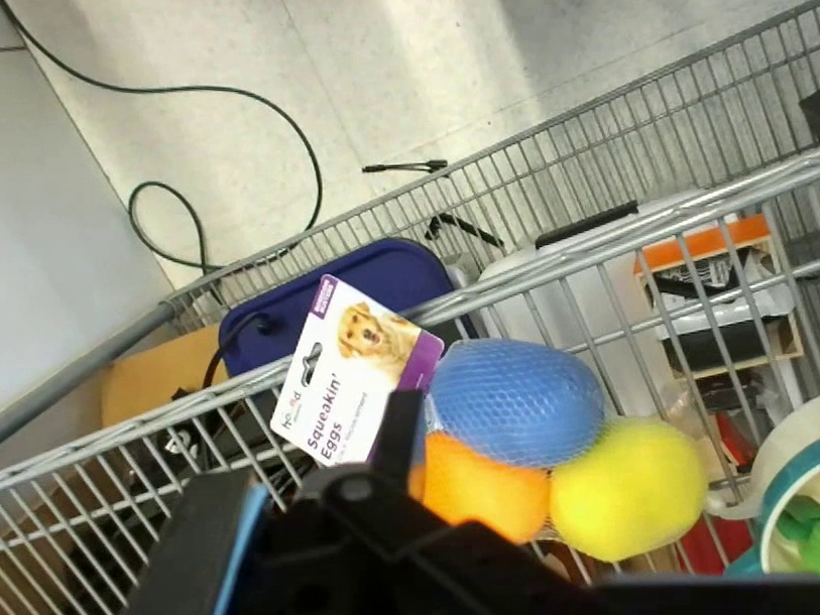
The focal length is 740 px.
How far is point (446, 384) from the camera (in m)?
0.350
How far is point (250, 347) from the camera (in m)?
0.868
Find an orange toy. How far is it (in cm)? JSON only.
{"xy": [493, 493], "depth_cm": 35.7}
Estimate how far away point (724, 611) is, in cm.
9.0
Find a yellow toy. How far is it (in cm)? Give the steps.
Pixel: (628, 490)
Endpoints: (568, 544), (689, 442)
Size in the image = √((689 − 568)² + (544 − 442)²) = 158 px
Real size ≈ 7.8 cm
Distance from the camera = focal length × real size ÷ size in the image = 740 × 7.8 ÷ 158 = 36.5 cm
